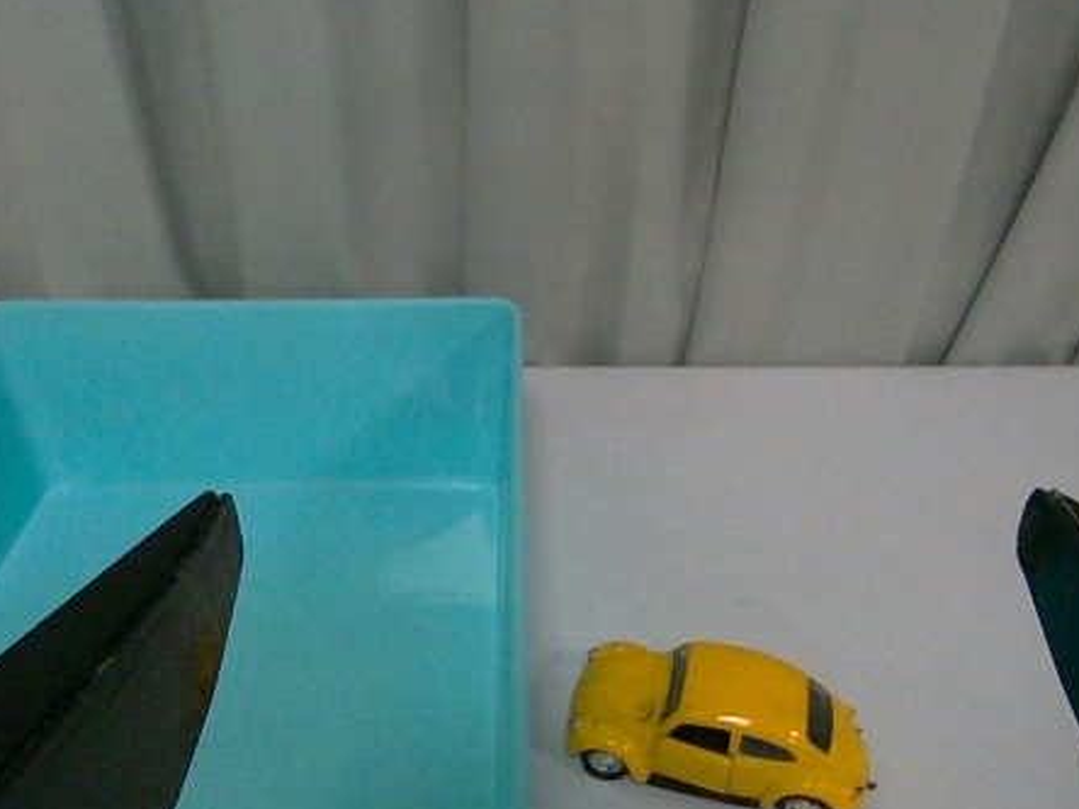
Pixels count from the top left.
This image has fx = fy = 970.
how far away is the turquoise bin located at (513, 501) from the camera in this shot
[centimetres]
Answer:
~32.4 cm
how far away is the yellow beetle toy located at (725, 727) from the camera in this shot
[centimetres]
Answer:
~32.7 cm
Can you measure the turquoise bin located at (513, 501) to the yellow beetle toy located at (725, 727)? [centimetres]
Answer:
~10.6 cm
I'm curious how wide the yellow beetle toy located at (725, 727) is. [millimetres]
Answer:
~52 mm
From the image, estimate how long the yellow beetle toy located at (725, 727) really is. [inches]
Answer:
~4.1 in
